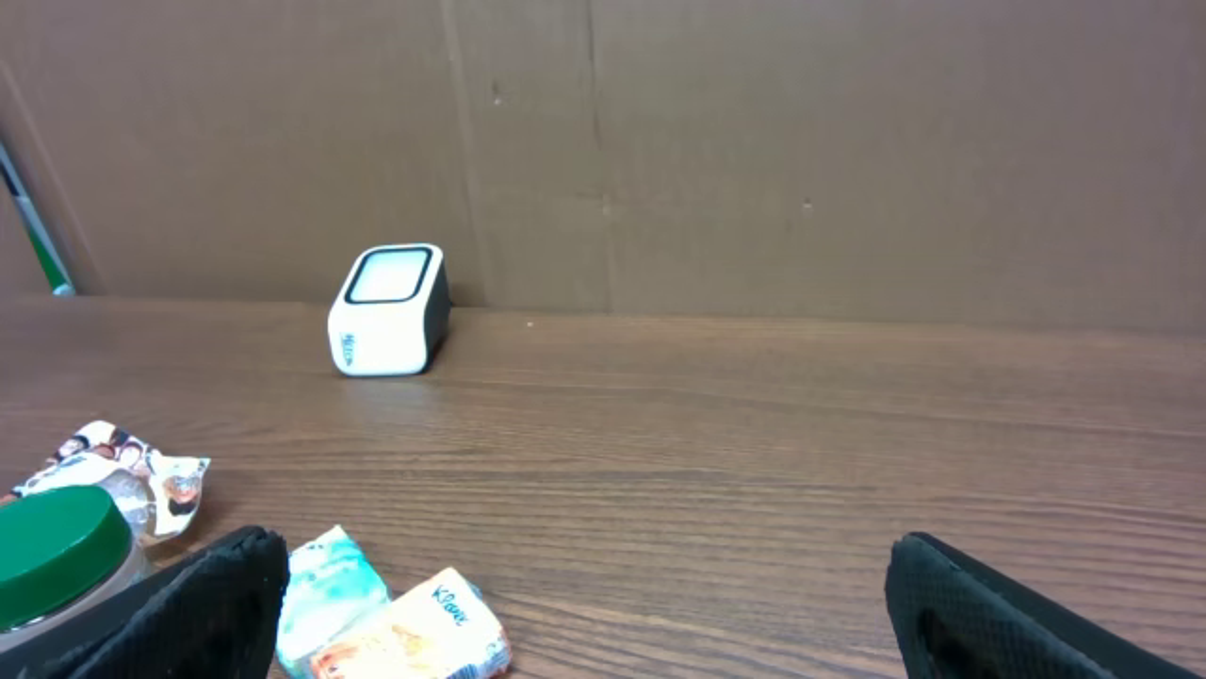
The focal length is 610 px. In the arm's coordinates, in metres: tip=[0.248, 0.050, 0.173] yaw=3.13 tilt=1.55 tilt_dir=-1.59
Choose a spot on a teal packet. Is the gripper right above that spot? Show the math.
Teal packet: pixel (336, 593)
Spot straight below the gripper: below the picture
Error right in the picture: about -0.136 m
Error up in the picture: about 0.138 m
Picture right, in the arm's axes = (cos(yaw), sin(yaw)) = (cos(3.13), sin(3.13)) = (-1.000, 0.012)
Picture up, in the arm's axes = (-sin(yaw), cos(yaw)) = (-0.012, -1.000)
Move = error right * picture right + error up * picture up = -0.136 * (-1.000, 0.012) + 0.138 * (-0.012, -1.000) = (0.134, -0.140) m
New position = tip + move = (0.248, 0.050) + (0.134, -0.140) = (0.382, -0.090) m
Distance to move = sqrt(0.134^2 + (-0.140)^2) = 0.194 m
Lined up (within 0.02 m)? 0.194 >= 0.02, so no
